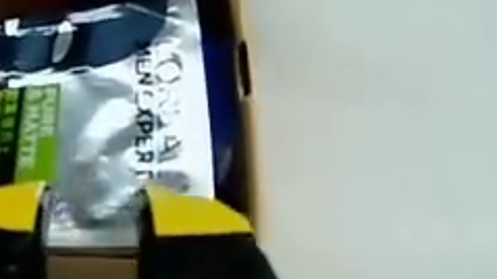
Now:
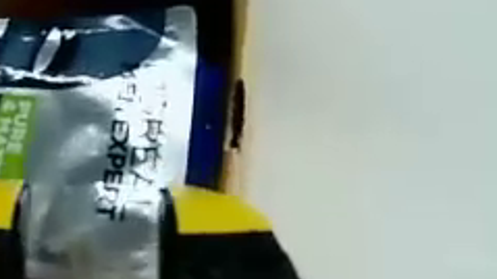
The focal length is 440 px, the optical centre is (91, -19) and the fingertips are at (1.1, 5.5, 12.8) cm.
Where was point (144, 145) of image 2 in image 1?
[167, 110]
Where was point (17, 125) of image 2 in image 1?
[46, 110]
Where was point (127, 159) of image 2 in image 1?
[155, 124]
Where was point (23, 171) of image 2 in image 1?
[57, 152]
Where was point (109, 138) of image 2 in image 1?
[135, 108]
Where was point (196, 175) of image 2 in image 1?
[221, 131]
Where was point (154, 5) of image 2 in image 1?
out of view
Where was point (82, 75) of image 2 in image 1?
[99, 59]
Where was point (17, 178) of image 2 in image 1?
[40, 176]
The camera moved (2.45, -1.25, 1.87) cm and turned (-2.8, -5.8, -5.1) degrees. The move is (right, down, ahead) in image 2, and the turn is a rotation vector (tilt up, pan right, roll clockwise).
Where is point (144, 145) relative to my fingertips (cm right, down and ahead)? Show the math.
Same point in image 1: (167, 110)
Lens distortion: small
Without the rotation = (167, 110) rotated by (2.8, 5.8, 5.1) degrees = (201, 98)
Disparity in x = 201 - 144 = 57 px
Pixels from centre = 201 - 91 = 110 px
Depth = (focal length * move right - pixels from centre * move ahead) / disparity = (440 * 2.45 - 110 * 1.87) / 57 = (1078 - 205.7) / 57 = 872.3 / 57 = 15.3 cm
Right of the camera ≈ 1.9 cm
Down from the camera ≈ 6.0 cm
From the fingertips = (right, down, depth) - fingertips = (1.9, 6.0, 15.3) - (1.1, 5.5, 12.8) = (0.8, 0.5, 2.5) cm
Between the fingers? no
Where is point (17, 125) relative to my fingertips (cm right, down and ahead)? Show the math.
Same point in image 1: (46, 110)
Lens distortion: small
Without the rotation = (46, 110) rotated by (2.8, 5.8, 5.1) degrees = (81, 84)
Disparity in x = 81 - 17 = 64 px
Pixels from centre = 81 - 91 = -10 px
Depth = (focal length * move right - pixels from centre * move ahead) / disparity = (440 * 2.45 - (-10) * 1.87) / 64 = (1078 - (-18.7)) / 64 = 1096.7 / 64 = 17.1 cm
Right of the camera ≈ -3.0 cm
Down from the camera ≈ 5.9 cm
From the fingertips = (right, down, depth) - fingertips = (-3.0, 5.9, 17.1) - (1.1, 5.5, 12.8) = (-4.1, 0.4, 4.3) cm
Between the fingers? no
